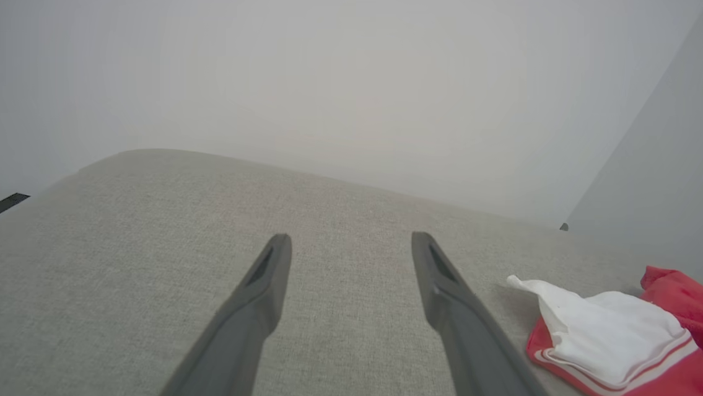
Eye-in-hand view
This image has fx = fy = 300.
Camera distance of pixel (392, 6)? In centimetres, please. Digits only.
46.8

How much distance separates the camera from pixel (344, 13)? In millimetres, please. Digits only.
477

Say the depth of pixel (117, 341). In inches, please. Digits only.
7.1

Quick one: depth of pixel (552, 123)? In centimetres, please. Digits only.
55.9

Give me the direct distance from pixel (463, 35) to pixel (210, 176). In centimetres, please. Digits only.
45.2

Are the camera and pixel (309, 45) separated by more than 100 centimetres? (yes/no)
no

